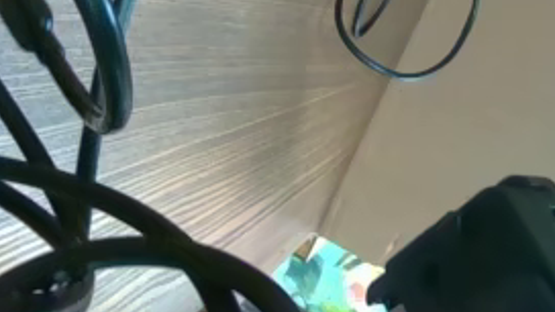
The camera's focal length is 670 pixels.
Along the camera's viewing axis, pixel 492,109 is 86 cm out.
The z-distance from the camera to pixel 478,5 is 80 cm.
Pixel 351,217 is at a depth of 97 cm.
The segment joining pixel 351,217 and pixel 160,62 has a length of 68 cm.
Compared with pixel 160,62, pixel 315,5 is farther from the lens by 16 cm.
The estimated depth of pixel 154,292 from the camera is 48 cm.
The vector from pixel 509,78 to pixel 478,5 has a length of 11 cm.
